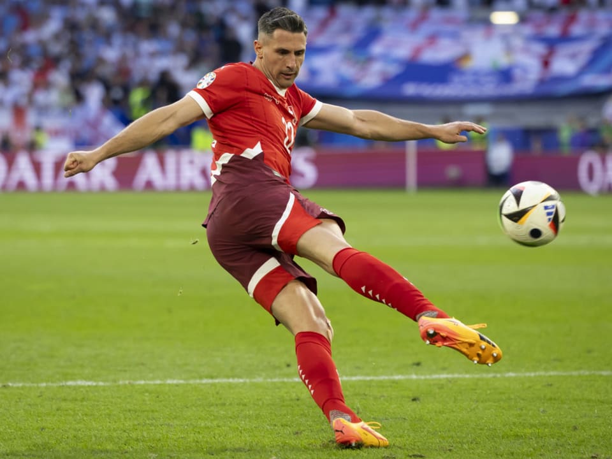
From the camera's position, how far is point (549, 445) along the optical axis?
8.84 m

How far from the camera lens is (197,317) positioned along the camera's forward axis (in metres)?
17.2

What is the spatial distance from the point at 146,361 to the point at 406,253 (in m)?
14.0

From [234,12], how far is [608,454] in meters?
62.2

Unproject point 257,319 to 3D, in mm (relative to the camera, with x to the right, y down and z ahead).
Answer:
(-419, 776, 17187)

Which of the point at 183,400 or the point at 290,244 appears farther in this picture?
the point at 183,400

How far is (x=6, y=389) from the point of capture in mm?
11266

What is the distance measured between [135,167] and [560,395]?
145ft

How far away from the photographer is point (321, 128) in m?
10.2

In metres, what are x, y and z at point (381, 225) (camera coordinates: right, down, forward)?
(1.31, -0.07, 34.59)

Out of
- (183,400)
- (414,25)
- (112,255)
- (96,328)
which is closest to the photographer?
(183,400)

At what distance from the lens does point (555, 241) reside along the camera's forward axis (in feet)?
99.8

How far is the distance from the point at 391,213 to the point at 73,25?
92.6 feet

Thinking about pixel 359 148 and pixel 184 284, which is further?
pixel 359 148

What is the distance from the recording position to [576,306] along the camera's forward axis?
18406mm

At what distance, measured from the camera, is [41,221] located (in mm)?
36625

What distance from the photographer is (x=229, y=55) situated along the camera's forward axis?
210 feet

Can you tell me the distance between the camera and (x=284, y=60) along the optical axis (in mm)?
9094

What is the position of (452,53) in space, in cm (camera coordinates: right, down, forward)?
(487, -586, 6650)

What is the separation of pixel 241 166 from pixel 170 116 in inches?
21.9

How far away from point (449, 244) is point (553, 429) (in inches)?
797

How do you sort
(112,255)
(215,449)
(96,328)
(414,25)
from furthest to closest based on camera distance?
(414,25) > (112,255) > (96,328) > (215,449)

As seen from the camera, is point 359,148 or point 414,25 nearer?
point 359,148
